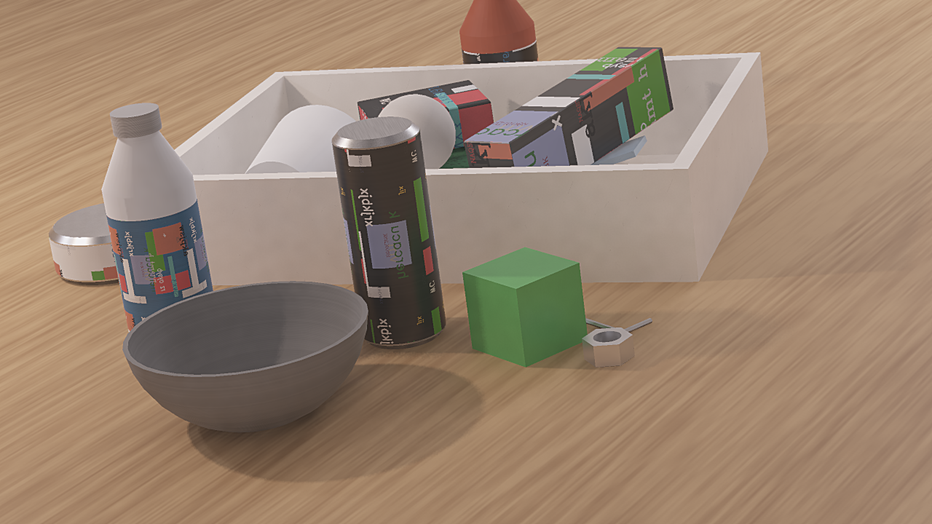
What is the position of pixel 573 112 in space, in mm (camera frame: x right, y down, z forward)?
(72, -100, 1457)

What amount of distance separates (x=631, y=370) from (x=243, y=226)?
326 millimetres

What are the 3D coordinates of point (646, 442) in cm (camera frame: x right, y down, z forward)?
(9.6, 9.6, 115.4)

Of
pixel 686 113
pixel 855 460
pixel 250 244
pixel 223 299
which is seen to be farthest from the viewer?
pixel 686 113

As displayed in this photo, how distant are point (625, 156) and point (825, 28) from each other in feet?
1.621

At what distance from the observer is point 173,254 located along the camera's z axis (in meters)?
1.334

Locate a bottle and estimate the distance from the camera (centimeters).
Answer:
[152, 217], 132.3 centimeters

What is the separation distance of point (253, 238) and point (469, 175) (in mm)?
162

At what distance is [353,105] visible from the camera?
1.668 m

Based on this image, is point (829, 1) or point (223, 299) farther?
point (829, 1)

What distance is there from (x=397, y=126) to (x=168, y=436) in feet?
0.745

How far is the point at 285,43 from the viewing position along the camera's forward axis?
2094 mm

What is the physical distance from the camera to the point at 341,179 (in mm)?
1294

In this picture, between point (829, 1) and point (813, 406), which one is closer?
point (813, 406)

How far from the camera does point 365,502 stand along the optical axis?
1.128 metres

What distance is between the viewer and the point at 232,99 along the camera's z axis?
1.922m

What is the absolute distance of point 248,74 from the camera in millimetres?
1997

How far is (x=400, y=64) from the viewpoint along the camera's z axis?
1964 millimetres

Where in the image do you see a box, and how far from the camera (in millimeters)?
(579, 114), 1463 millimeters
